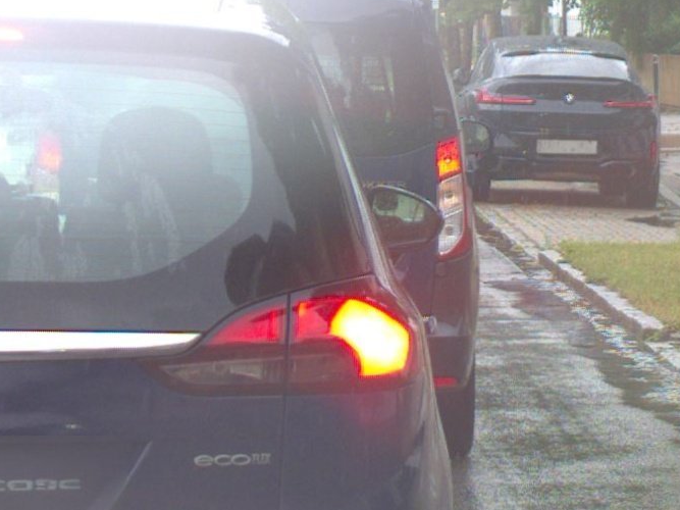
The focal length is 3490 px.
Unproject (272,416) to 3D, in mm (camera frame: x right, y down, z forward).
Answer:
(-107, 253, 5535)

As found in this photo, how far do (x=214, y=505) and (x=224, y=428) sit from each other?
0.49 ft

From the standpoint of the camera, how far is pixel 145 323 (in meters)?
5.53

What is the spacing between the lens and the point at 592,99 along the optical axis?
33119 mm

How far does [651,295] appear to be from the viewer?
20.1m

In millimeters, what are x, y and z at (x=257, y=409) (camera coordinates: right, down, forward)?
(-131, 243, 5562)

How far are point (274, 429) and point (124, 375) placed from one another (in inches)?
10.5

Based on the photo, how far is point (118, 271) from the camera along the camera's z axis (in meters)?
5.51

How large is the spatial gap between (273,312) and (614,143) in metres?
27.6

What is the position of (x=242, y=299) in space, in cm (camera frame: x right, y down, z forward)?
(-15, 7, 547)

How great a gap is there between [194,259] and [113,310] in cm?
15

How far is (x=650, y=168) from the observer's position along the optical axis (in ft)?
110

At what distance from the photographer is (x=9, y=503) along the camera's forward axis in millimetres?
5539

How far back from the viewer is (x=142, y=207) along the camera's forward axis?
18.0 ft

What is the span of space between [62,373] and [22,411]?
9 centimetres

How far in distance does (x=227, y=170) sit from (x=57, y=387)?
45cm

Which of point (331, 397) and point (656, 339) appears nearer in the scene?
point (331, 397)

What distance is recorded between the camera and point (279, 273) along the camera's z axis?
560 centimetres

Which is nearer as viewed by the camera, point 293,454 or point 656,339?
point 293,454

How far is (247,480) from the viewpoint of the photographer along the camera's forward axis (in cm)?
551
